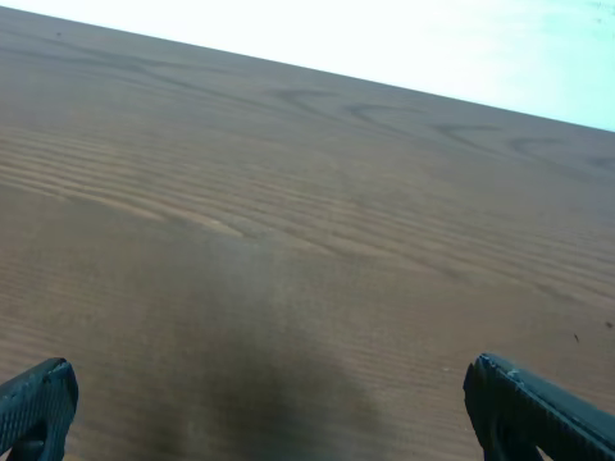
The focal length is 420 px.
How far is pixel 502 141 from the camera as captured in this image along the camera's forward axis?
0.535 m

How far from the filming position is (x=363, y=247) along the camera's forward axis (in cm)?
34.3

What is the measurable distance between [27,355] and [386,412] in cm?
20.8

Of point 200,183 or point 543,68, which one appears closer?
point 200,183

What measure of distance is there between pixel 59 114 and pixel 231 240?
0.233 m

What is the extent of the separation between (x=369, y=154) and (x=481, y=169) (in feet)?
0.420

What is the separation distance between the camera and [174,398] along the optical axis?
223 millimetres

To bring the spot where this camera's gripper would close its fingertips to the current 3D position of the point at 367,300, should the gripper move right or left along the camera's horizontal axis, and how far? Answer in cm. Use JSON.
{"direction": "right", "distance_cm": 5.1}

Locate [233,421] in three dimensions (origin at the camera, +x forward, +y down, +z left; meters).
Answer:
(0.222, 0.104, 0.040)

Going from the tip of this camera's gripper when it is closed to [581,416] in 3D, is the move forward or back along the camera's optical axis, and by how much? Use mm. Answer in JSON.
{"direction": "back", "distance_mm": 27}

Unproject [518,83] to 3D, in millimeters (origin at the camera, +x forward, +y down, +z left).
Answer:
(589, -200, -286)

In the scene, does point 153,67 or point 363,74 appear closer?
point 153,67

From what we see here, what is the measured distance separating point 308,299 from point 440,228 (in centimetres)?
15.5

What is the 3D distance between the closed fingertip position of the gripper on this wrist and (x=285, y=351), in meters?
0.170

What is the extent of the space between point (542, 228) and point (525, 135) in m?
0.201

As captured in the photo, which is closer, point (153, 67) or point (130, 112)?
point (130, 112)

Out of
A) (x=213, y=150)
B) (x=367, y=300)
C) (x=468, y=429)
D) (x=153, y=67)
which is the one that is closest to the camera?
(x=468, y=429)

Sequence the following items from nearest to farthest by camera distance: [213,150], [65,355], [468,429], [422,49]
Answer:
[65,355]
[468,429]
[213,150]
[422,49]

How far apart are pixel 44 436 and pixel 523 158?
54.8 centimetres

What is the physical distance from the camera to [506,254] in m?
0.377

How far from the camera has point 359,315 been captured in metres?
0.294

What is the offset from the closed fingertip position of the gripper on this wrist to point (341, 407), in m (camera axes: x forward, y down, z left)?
(0.147, 0.069, -0.028)

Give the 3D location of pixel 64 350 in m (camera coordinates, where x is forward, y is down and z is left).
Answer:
(0.227, 0.069, 0.140)

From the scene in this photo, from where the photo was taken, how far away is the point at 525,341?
309 mm

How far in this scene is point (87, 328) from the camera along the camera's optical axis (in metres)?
0.240

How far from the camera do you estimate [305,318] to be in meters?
0.282

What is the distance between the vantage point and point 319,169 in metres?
0.411
